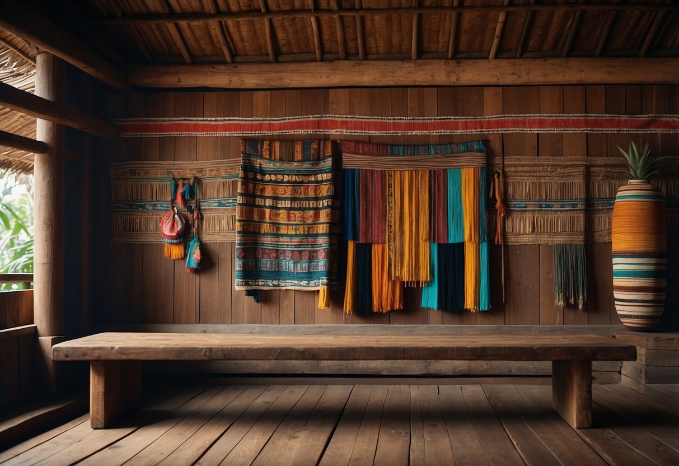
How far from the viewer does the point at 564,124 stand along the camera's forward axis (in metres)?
4.14

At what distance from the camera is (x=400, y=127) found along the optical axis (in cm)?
420

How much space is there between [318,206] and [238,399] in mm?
1521

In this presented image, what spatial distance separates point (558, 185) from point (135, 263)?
3381 millimetres

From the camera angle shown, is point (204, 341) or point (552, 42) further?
point (552, 42)

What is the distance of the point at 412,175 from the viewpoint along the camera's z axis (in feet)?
13.6

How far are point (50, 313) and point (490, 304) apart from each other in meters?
3.09

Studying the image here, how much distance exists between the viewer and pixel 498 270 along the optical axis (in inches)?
163

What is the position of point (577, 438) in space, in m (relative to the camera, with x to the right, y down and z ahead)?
(1.22, 1.05, 2.75)

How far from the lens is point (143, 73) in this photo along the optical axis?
4.22 m

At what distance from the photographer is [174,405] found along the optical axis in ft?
11.6

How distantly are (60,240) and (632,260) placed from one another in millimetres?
3938

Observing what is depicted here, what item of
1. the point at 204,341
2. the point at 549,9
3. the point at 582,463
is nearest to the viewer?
the point at 582,463

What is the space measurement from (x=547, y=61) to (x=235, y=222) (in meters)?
2.68

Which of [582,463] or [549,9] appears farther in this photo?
[549,9]

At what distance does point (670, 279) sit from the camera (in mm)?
4090

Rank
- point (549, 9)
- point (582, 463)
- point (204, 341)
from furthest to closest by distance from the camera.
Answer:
point (549, 9)
point (204, 341)
point (582, 463)

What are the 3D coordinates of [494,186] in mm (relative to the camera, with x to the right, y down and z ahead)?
(1197, -357, 4148)

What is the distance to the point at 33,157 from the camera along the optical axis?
4.16 meters

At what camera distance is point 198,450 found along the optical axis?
2.64 metres

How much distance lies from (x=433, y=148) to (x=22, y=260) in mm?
4117

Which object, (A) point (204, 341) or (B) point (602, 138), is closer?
(A) point (204, 341)

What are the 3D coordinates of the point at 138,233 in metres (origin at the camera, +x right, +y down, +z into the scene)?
(-1.61, 0.01, 4.31)
